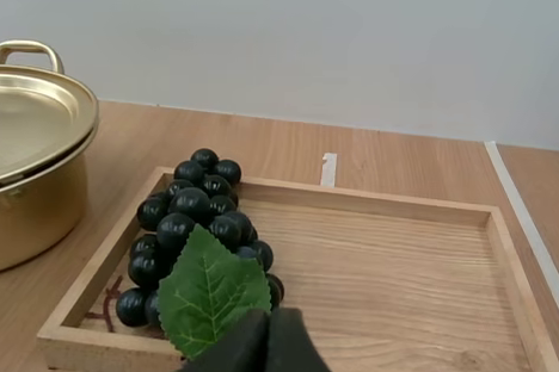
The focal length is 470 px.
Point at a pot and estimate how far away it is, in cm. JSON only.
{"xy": [18, 125], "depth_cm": 28.5}
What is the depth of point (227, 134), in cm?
45.2
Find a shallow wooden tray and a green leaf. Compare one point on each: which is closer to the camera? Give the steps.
Shallow wooden tray: pixel (411, 290), depth ≈ 29.2 cm
Green leaf: pixel (212, 286), depth ≈ 22.1 cm
Comparison: 22.1 < 29.2
Closer to the camera: green leaf
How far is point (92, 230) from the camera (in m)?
0.322
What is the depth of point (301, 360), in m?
0.087
